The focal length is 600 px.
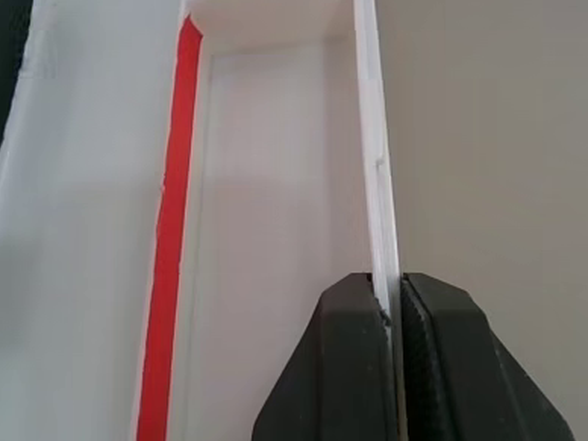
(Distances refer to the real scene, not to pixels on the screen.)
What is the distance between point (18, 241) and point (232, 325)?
0.162 feet

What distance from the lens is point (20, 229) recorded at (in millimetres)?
127

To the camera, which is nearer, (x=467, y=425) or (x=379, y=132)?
(x=467, y=425)

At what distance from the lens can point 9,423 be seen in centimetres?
10.9

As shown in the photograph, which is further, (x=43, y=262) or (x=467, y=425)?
(x=43, y=262)

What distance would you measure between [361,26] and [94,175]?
2.52 inches

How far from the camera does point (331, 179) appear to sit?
0.12m

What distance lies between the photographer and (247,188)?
127mm

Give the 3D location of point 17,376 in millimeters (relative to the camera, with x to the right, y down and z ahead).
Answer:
(-51, 29, 113)

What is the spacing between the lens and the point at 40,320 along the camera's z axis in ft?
0.39

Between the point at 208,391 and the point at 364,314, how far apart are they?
0.139 ft

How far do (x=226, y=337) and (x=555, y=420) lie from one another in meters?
0.06

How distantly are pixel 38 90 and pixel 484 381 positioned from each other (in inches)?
4.75

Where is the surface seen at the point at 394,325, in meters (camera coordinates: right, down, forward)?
(0.015, 0.015, 0.086)

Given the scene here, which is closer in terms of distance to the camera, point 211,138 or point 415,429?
point 415,429

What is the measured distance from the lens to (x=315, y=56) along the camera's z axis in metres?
0.14

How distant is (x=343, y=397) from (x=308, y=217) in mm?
58

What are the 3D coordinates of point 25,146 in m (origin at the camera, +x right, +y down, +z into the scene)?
(-0.058, -0.016, 0.136)

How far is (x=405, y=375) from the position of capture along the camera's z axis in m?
0.08

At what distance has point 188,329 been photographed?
0.366 feet

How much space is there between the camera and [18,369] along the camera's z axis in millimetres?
113
